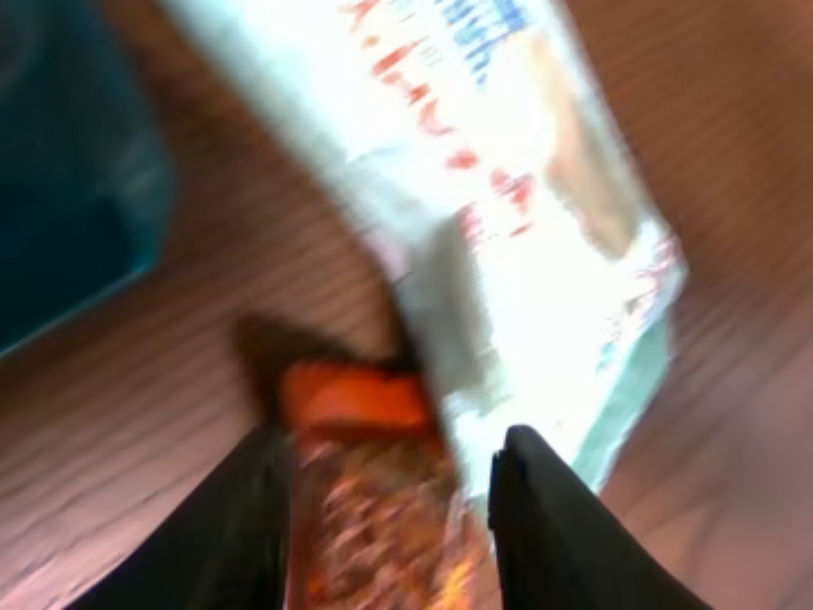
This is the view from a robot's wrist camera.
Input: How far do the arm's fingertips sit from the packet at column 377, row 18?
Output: My estimate: 2.4 in.
